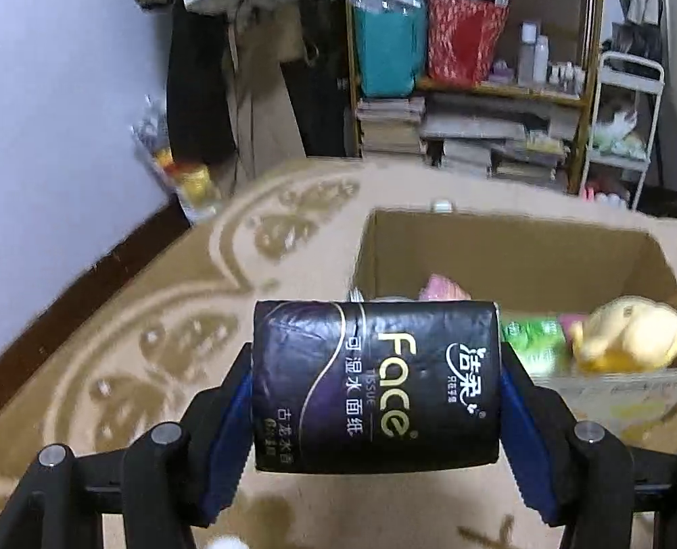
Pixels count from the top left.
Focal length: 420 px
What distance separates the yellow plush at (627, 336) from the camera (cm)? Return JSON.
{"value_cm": 18.9}
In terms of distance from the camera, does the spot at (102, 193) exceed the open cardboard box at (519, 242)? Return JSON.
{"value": true}
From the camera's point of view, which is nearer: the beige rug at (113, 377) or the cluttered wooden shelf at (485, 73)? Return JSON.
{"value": "beige rug"}
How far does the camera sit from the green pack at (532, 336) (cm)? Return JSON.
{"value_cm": 31.3}
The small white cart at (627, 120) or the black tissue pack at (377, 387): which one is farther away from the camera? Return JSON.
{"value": "small white cart"}
